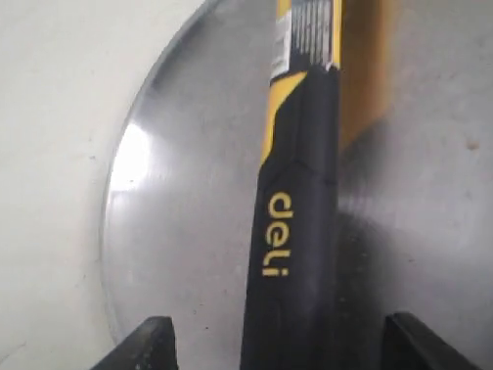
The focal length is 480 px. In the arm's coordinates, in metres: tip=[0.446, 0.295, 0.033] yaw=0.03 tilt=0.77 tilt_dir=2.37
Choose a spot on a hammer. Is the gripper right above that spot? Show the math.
Hammer: pixel (291, 295)
Spot straight below the gripper: (280, 352)
Offset right in the image ≈ 0.008 m
Offset up in the image ≈ 0.014 m
Image right, in the arm's axes = (cos(yaw), sin(yaw)) = (cos(0.03), sin(0.03)) = (1.000, 0.030)
Image up, in the arm's axes = (-sin(yaw), cos(yaw)) = (-0.030, 1.000)
Move = offset right · image right + offset up · image up = 0.008 · (1.000, 0.030) + 0.014 · (-0.030, 1.000) = (0.008, 0.014) m
Goal = tip + move = (0.446, 0.295) + (0.008, 0.014) = (0.454, 0.309) m
Length of the move = √(0.008² + 0.014²) = 0.016 m
Lined up (within 0.02 m)? 0.016 < 0.02, so yes
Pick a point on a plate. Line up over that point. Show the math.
Plate: pixel (431, 197)
Spot straight below the gripper: (280, 352)
Offset right in the image ≈ 0.021 m
Offset up in the image ≈ 0.049 m
Image right, in the arm's axes = (cos(yaw), sin(yaw)) = (cos(0.03), sin(0.03)) = (1.000, 0.030)
Image up, in the arm's axes = (-sin(yaw), cos(yaw)) = (-0.030, 1.000)
Move = offset right · image right + offset up · image up = 0.021 · (1.000, 0.030) + 0.049 · (-0.030, 1.000) = (0.020, 0.050) m
Goal = tip + move = (0.446, 0.295) + (0.020, 0.050) = (0.466, 0.345) m
Length of the move = √(0.020² + 0.050²) = 0.054 m
Lined up before moving (within 0.02 m)? 0.054 ≥ 0.02, so no
